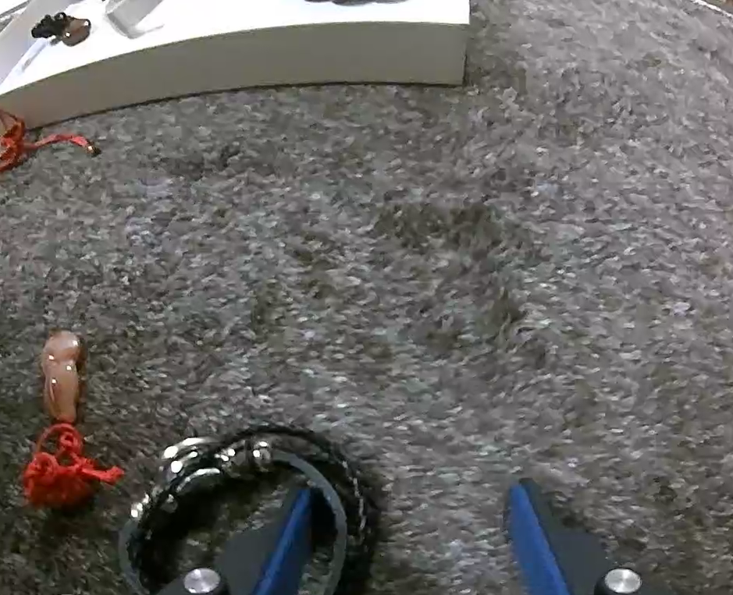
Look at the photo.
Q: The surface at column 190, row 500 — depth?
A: About 12 cm.
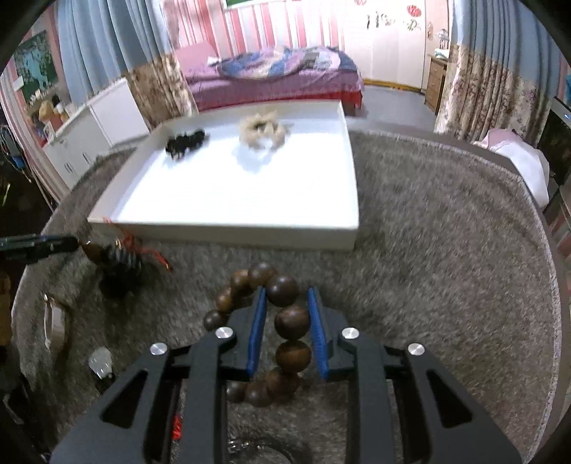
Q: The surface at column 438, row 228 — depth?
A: About 18 cm.
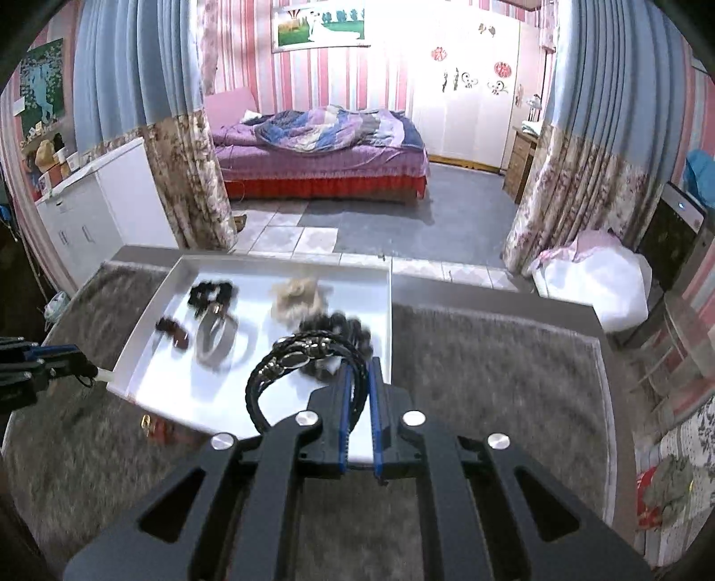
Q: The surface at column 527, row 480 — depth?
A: About 5 cm.
